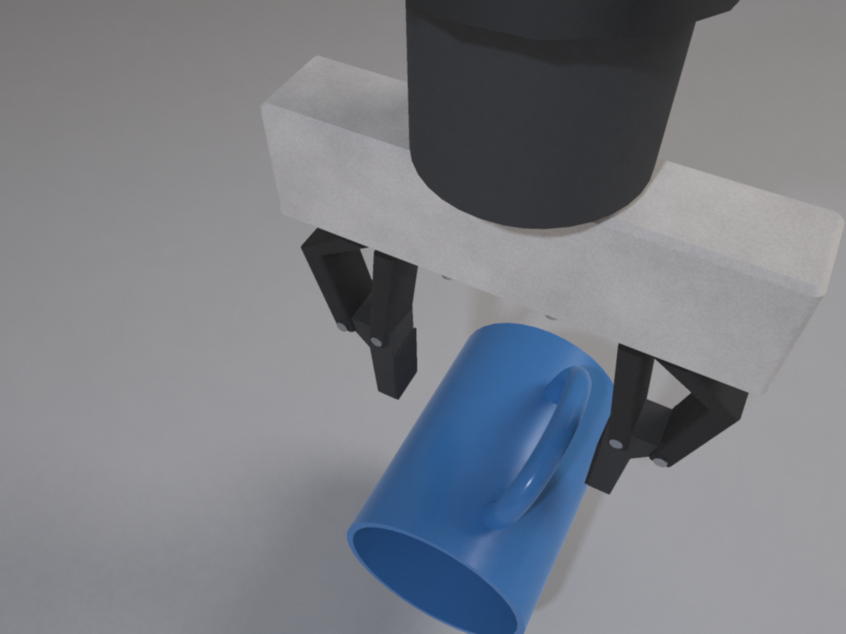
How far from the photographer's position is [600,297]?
205 mm

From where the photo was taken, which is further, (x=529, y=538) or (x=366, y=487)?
(x=366, y=487)

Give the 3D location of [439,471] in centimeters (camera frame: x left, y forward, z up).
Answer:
(-0.6, 29.6, -6.0)

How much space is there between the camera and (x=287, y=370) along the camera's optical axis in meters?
0.516

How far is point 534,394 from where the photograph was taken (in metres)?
0.318

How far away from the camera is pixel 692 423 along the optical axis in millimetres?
232

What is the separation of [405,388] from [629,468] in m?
0.192

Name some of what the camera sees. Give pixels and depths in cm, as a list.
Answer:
- mug (476,469): 29.5 cm

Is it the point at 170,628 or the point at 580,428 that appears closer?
the point at 580,428

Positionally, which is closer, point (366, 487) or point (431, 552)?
point (431, 552)

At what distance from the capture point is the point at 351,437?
18.39 inches

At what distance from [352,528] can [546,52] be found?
21.7 centimetres

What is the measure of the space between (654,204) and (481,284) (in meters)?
0.057

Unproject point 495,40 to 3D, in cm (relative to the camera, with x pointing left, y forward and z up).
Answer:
(-1.4, 14.6, 5.3)

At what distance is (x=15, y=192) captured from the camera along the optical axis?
71.7 cm

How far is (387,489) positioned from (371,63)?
80.2cm

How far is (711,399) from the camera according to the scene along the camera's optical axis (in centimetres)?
21.9

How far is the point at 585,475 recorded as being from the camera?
323mm
